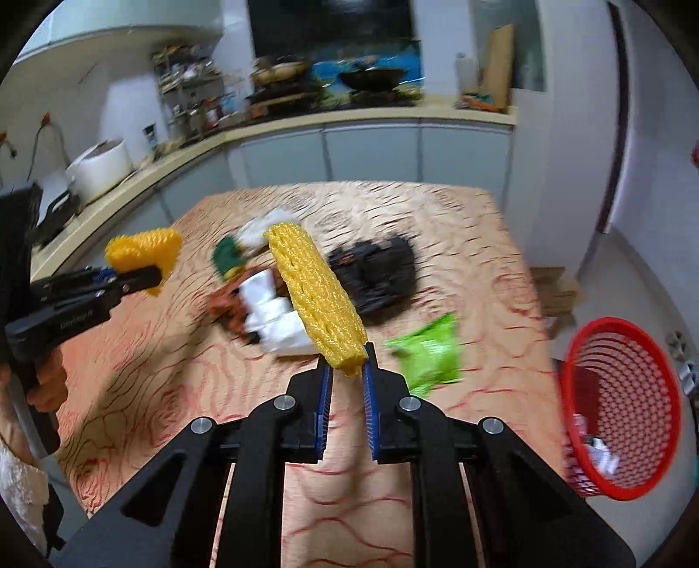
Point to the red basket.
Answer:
(621, 406)

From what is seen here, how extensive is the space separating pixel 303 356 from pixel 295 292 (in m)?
0.129

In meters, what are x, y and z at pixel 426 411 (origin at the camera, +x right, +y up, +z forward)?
(0.024, -0.037, 0.072)

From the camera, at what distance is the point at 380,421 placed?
0.071 metres

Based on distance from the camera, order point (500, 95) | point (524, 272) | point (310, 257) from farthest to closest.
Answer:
point (500, 95) > point (524, 272) > point (310, 257)

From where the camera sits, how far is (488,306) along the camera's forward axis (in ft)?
0.775

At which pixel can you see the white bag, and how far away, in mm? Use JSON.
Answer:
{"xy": [273, 317], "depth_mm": 202}

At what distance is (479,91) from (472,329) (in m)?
1.370

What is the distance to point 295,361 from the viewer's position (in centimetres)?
21.9

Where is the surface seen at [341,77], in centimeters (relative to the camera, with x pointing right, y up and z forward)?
(-2.4, 91.8, 91.6)

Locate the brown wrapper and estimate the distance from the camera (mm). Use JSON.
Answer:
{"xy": [225, 306], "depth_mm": 221}

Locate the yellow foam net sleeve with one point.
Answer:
[317,297]

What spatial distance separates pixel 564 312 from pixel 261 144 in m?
1.383

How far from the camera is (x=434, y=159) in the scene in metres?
0.918

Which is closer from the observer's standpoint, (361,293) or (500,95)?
(361,293)

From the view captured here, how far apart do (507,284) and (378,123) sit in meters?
0.858

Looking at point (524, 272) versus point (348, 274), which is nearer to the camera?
point (348, 274)

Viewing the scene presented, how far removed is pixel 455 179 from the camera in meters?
0.957

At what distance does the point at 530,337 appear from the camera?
20.1 cm

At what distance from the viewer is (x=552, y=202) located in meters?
0.682

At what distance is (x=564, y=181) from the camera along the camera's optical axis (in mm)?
616

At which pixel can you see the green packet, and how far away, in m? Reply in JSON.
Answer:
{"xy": [426, 352], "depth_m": 0.185}

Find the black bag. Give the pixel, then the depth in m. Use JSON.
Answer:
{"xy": [376, 273], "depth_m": 0.214}
